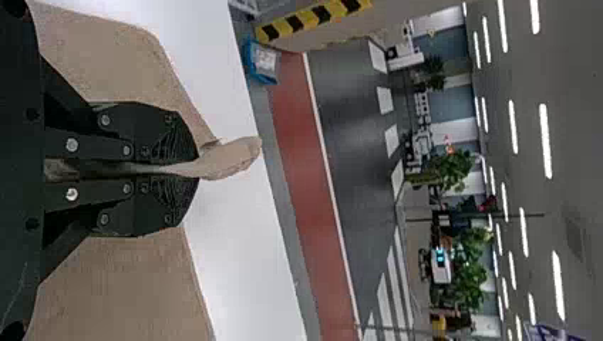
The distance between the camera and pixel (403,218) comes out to six hundred sixty-seven centimetres.
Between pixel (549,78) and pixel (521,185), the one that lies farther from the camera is pixel (521,185).
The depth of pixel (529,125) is six hundred thirteen centimetres.
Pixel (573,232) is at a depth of four hundred sixty-one centimetres.
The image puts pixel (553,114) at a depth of four hundred eighty-one centimetres.
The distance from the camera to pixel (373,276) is four hundred forty-six centimetres.
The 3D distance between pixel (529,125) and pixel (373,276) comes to four hundred sixty-one centimetres.
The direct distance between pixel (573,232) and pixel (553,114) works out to one hundred eighty-four centimetres.
